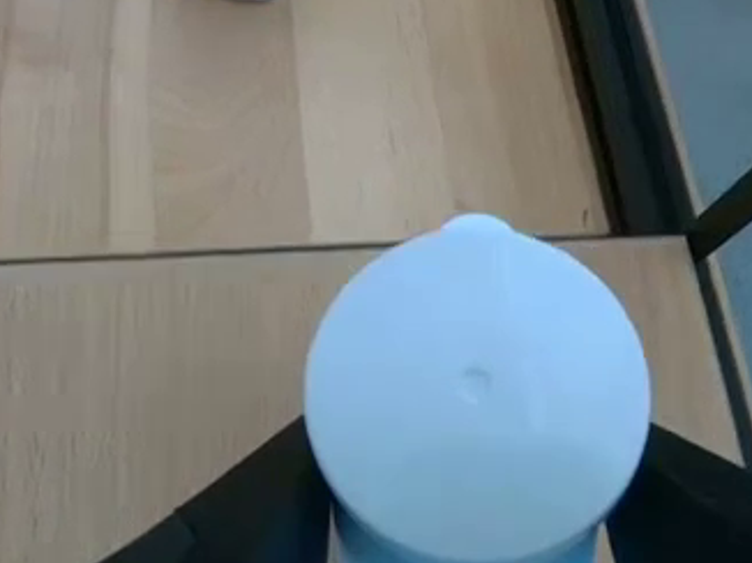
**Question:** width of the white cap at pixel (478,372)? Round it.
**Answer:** 0.04 m

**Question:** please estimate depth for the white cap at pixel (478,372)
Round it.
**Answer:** 0.08 m

